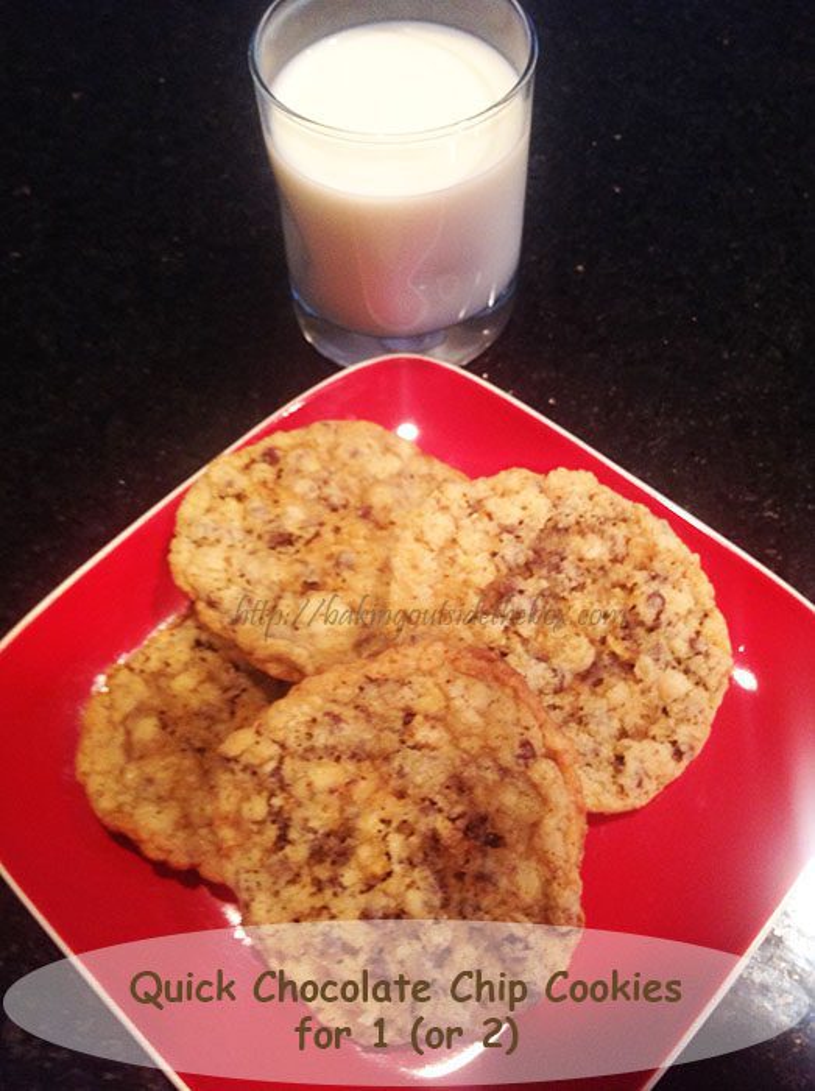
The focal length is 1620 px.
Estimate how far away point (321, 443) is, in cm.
45.1
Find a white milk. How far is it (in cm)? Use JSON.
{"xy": [396, 178], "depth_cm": 43.5}
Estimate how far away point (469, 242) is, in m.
0.463
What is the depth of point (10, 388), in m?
0.511
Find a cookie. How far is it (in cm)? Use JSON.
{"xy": [402, 798], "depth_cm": 39.3}
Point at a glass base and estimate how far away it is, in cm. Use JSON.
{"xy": [421, 345], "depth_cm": 50.7}
